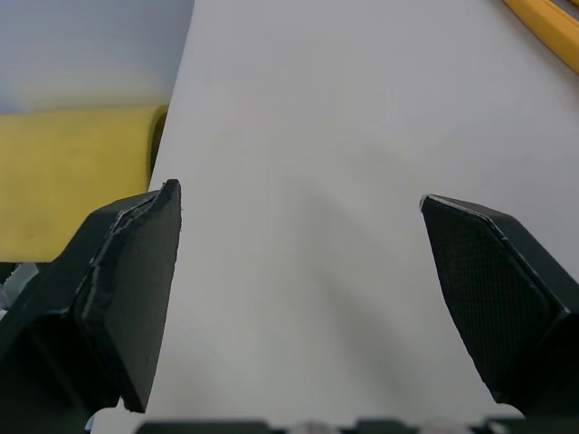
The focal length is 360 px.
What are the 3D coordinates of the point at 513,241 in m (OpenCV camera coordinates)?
(0.042, 0.005, 0.066)

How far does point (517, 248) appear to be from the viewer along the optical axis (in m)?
0.064

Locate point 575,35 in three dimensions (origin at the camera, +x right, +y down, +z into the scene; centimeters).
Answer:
(14.5, -9.1, 17.7)

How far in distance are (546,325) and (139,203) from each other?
79mm

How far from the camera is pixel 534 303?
59mm

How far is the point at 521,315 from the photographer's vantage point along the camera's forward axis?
0.200 ft

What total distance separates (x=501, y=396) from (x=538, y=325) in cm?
1.9

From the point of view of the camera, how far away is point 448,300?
0.282ft

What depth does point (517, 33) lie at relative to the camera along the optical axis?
206mm

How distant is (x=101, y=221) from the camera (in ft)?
0.220

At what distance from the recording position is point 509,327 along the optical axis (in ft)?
0.210

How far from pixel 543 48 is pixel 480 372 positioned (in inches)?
7.87

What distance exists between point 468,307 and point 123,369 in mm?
69

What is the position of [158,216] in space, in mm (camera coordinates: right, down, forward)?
(-28, 0, 77)

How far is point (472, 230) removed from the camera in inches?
2.92

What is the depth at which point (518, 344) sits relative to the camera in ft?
0.204

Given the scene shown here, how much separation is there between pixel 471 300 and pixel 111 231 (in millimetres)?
73
